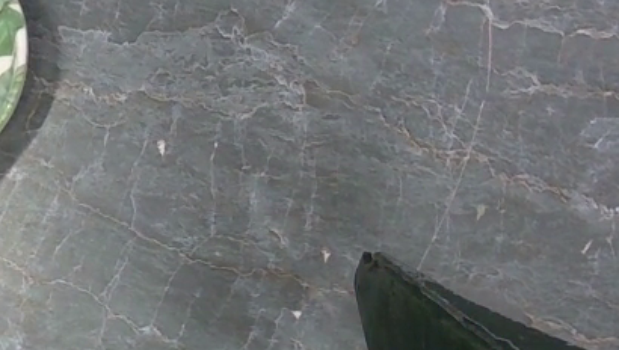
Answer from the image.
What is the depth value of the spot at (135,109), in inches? About 9.4 inches.
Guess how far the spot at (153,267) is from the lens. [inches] Estimated at 9.4 inches.
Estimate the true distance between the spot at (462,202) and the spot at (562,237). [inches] It's about 1.5 inches.
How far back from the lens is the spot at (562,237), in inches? It's 10.1 inches away.
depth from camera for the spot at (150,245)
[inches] That's 9.4 inches.
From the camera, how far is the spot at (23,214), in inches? Depth: 9.2 inches.
